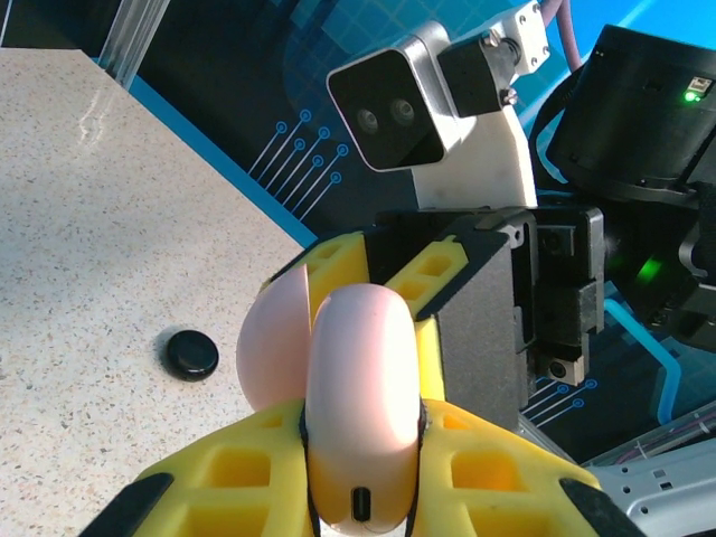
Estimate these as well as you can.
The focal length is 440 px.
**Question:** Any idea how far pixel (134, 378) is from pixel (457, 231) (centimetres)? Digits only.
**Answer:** 32.3

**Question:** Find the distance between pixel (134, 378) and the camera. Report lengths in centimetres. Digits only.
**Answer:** 35.5

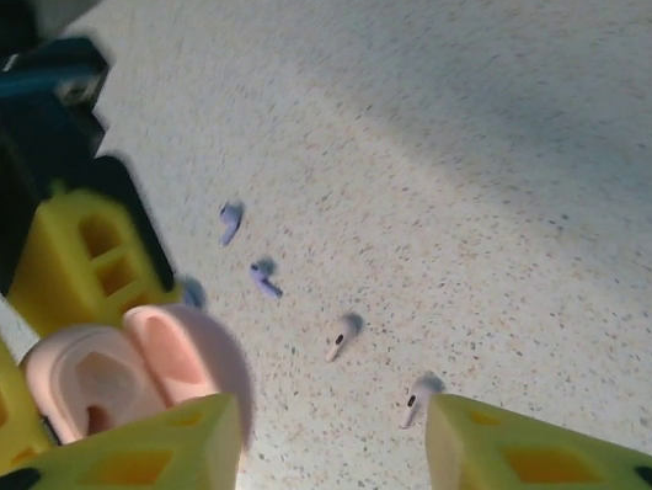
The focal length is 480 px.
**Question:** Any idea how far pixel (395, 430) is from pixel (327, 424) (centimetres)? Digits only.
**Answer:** 4.6

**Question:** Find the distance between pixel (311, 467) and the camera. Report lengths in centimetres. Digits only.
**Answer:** 31.9

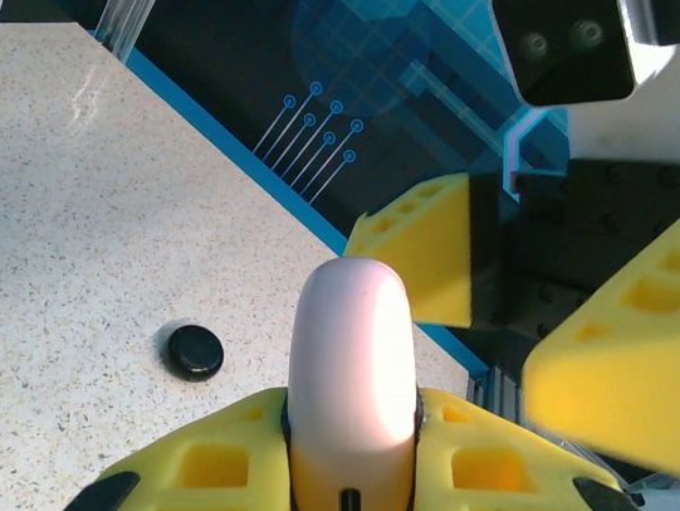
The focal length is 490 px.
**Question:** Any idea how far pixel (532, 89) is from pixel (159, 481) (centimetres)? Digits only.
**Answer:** 14.6

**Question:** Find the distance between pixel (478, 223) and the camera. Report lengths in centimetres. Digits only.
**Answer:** 17.8

